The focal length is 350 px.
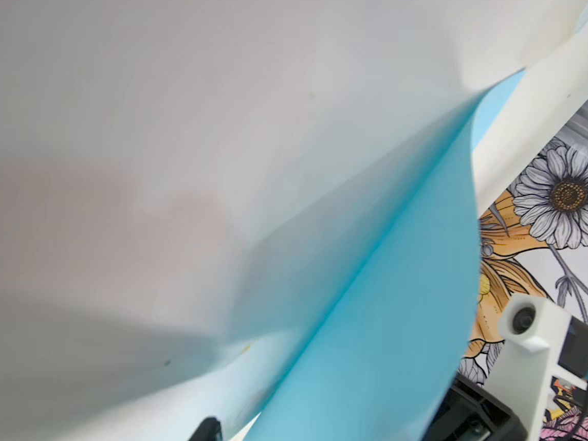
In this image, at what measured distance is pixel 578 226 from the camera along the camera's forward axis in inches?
17.81

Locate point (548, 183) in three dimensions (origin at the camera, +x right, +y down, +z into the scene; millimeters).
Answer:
(356, -48, 473)

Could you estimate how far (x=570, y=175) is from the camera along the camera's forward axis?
0.465m

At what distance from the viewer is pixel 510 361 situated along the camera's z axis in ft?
0.748

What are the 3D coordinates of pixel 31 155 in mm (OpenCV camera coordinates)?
(-27, -6, 37)

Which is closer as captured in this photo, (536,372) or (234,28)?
(234,28)

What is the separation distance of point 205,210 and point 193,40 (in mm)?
22

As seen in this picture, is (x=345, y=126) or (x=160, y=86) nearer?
(x=160, y=86)

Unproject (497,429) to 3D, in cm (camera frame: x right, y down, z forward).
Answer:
(11.2, 10.8, 17.9)

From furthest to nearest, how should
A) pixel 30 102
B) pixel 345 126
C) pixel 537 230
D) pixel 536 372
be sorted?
pixel 537 230 > pixel 536 372 > pixel 345 126 > pixel 30 102

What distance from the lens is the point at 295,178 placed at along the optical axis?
6.1 centimetres

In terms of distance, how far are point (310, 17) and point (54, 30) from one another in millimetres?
26

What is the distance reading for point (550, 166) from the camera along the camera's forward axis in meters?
0.476

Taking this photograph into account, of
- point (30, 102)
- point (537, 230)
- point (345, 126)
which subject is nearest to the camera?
point (30, 102)

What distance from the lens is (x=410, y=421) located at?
0.080 meters

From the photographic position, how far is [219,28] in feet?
0.126

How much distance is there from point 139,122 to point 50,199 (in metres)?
0.013

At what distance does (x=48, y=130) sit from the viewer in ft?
0.119

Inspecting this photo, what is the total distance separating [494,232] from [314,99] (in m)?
0.529

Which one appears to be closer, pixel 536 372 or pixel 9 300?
pixel 9 300

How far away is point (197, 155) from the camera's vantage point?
1.80 inches

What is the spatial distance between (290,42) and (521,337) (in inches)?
9.81

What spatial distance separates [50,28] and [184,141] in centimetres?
1.5
